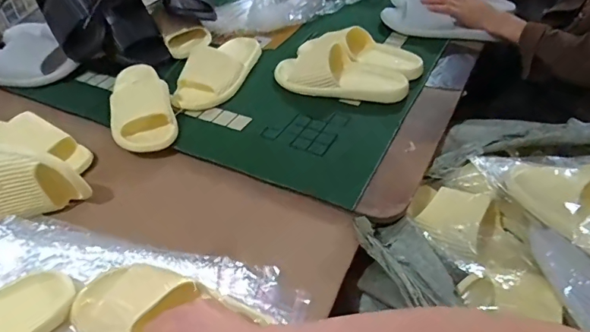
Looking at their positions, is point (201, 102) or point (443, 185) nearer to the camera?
point (443, 185)

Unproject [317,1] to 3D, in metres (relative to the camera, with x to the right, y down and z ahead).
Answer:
(0.056, -0.404, 1.068)

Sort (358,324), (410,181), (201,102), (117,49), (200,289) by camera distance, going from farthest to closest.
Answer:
(117,49)
(201,102)
(410,181)
(200,289)
(358,324)

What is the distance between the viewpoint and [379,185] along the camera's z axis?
0.629 m

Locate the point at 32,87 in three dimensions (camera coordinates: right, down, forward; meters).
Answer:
(-0.516, -0.154, 0.861)

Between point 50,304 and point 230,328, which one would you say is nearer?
point 230,328

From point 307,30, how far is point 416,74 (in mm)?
318

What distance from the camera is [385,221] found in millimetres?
591

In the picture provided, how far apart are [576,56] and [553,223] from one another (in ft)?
1.644

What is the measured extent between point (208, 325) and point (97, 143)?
43.6 cm

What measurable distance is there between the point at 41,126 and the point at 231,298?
0.447 m

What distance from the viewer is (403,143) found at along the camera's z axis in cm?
70.1

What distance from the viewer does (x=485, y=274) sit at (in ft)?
1.725

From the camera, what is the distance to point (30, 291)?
50.3 cm

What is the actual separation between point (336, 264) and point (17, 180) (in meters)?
0.435

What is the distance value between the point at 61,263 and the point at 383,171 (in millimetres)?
447

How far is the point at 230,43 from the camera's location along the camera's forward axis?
860mm

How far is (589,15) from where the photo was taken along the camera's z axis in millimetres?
895

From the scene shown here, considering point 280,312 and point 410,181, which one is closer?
point 280,312

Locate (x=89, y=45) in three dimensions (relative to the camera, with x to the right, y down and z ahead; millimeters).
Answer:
(-403, -236, 861)

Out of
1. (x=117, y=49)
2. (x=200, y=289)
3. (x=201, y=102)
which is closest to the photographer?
(x=200, y=289)

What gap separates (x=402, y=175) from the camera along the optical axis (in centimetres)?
64.1

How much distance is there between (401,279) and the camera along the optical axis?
50.9 centimetres
